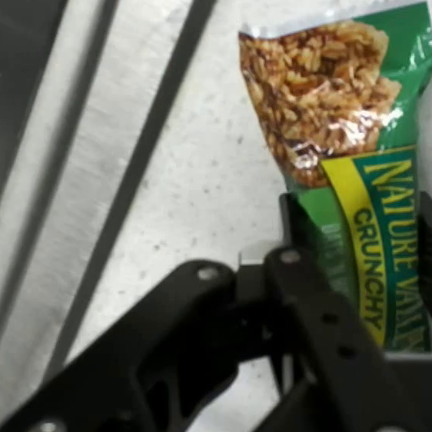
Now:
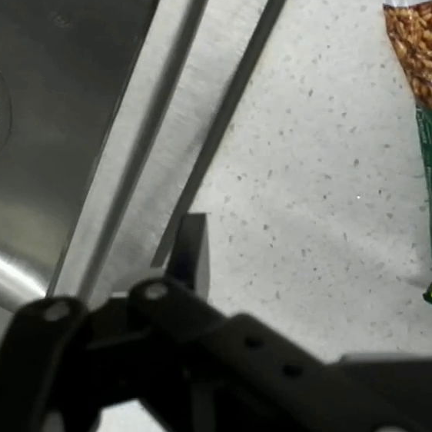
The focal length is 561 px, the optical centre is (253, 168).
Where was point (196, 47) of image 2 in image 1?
[98, 85]
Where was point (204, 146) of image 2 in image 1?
[112, 208]
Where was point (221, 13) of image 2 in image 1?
[127, 42]
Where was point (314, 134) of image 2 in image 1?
[246, 192]
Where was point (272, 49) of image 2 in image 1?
[191, 86]
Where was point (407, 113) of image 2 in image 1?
hidden
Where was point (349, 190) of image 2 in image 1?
hidden
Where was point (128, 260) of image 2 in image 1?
[26, 354]
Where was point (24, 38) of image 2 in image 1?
out of view
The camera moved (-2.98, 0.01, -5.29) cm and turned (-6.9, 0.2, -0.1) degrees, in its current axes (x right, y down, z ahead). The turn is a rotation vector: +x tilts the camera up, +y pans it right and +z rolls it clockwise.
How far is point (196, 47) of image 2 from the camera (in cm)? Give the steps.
Match in image 1: (98, 85)
Lens distortion: small
Corrected for the turn = (98, 85) rotated by (6.9, -0.2, 0.1) degrees = (92, 14)
Disparity in x = 92 - 196 = -104 px
Pixels from centre = 92 - 253 = -161 px
Depth = (focal length · move right - pixels from centre · move ahead) / disparity = (561 · (-2.98) - (-161) · (-5.29)) / (-104) = (-1671.78 - 851.69) / (-104) = -2523.47 / (-104) = 24.3 cm
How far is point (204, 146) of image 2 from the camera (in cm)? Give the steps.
Match in image 1: (112, 208)
Lens distortion: small
Corrected for the turn = (112, 208) rotated by (6.9, -0.2, 0.1) degrees = (110, 140)
Disparity in x = 110 - 204 = -94 px
Pixels from centre = 110 - 253 = -143 px
Depth = (focal length · move right - pixels from centre · move ahead) / disparity = (561 · (-2.98) - (-143) · (-5.29)) / (-94) = (-1671.78 - 756.47) / (-94) = -2428.25 / (-94) = 25.8 cm
